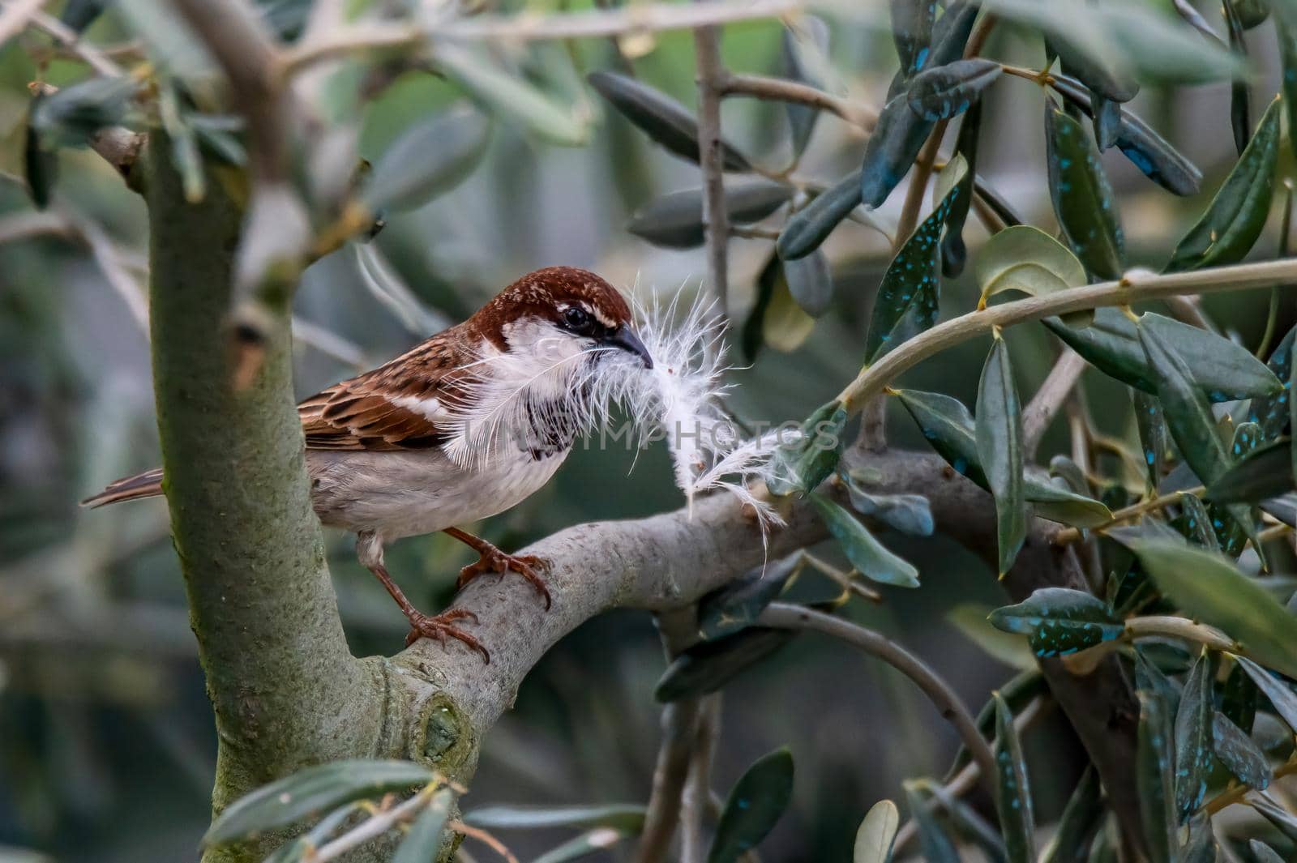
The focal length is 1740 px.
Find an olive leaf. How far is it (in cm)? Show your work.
Location: (1003, 450)
Edge pixels: (995, 335), (1008, 569)
Size in the image = √((1008 - 995)² + (569 - 335)²) = 234 px
Actual size ≈ 5.6 cm
Distance from the camera = focal length · actual size / size in the image = 1740 · 5.6 / 234 = 41.6 cm
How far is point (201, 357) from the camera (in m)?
0.38
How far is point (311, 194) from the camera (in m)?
0.34
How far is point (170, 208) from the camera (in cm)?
36.6
